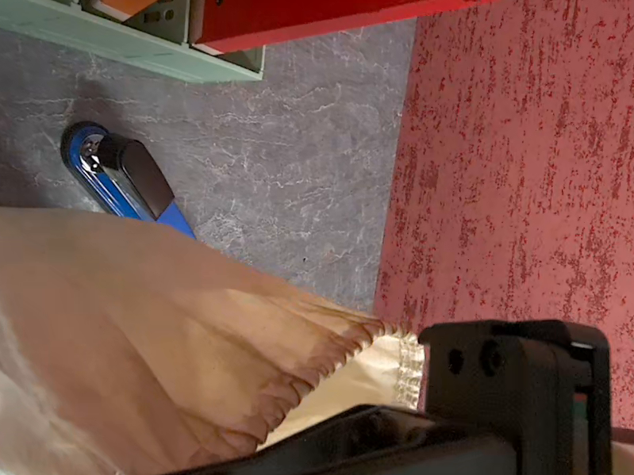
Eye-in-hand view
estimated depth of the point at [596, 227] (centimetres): 71.4
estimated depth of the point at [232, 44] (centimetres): 36.3
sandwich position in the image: Not in view
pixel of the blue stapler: [120, 175]
